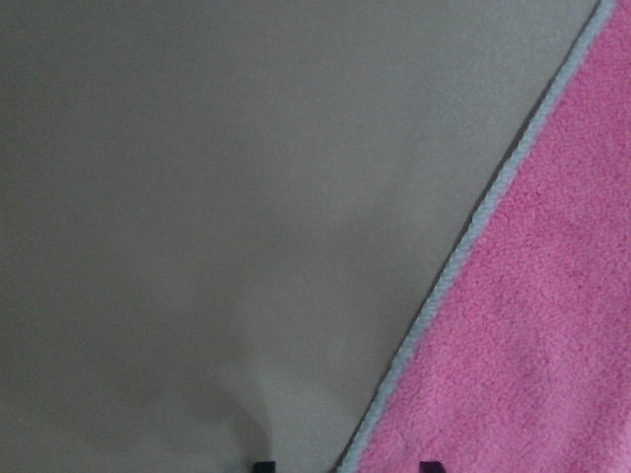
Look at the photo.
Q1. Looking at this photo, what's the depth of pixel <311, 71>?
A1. Approx. 158 mm

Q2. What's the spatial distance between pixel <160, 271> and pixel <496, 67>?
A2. Approx. 142 mm

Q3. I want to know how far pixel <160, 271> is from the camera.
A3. Approx. 154 mm

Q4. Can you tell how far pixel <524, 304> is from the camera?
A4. Approx. 177 mm

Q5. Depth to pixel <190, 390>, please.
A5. Approx. 159 mm

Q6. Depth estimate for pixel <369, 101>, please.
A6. Approx. 162 mm

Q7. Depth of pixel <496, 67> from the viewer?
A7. Approx. 170 mm

